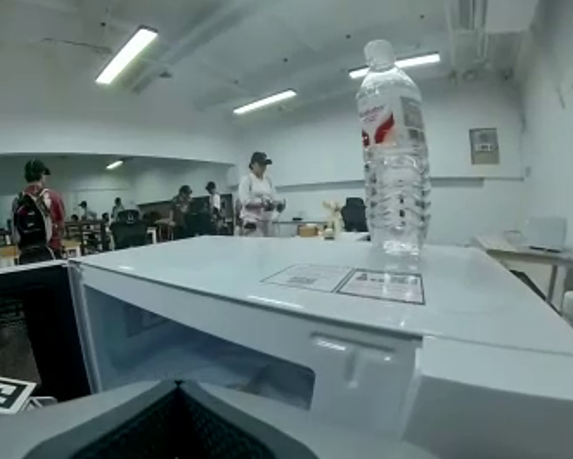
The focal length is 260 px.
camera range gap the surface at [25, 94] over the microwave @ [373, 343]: 2.34 m
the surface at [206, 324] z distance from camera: 0.15 m
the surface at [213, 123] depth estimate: 5.52 m
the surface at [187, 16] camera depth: 2.92 m
